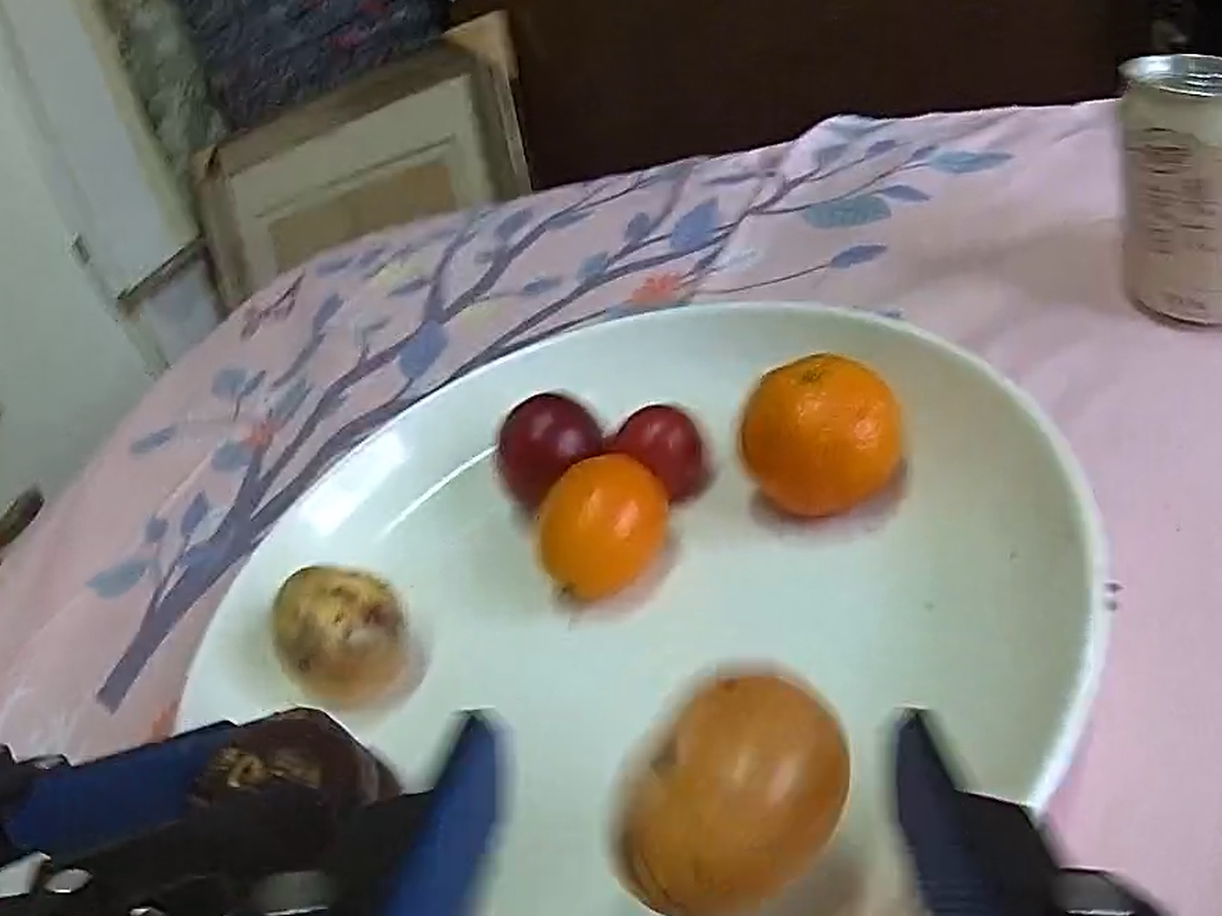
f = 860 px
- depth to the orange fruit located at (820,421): 22.4 centimeters
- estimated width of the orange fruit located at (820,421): 4.5 centimeters
